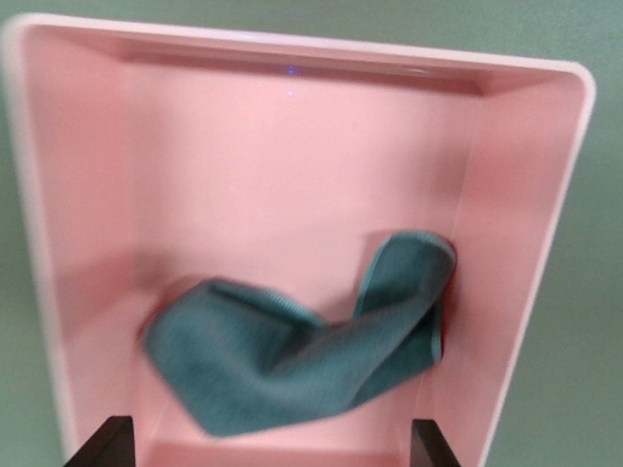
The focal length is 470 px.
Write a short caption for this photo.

A crumpled dark teal cloth lies in a pink plastic bin on a green surface.

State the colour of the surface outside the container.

The surface is a muted green.

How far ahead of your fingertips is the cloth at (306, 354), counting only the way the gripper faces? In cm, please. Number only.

15.1

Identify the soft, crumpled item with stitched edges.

It is a piece of cloth.

